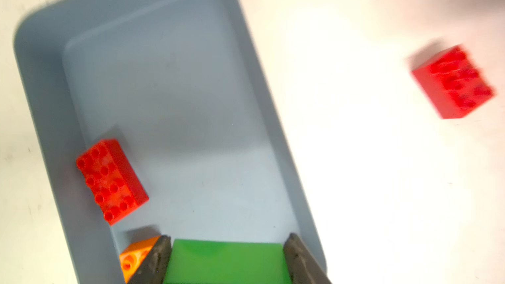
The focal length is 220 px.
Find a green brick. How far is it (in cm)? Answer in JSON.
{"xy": [230, 274], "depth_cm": 7.3}
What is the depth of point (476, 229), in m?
0.19
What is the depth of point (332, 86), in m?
0.20
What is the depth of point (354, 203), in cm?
19.8
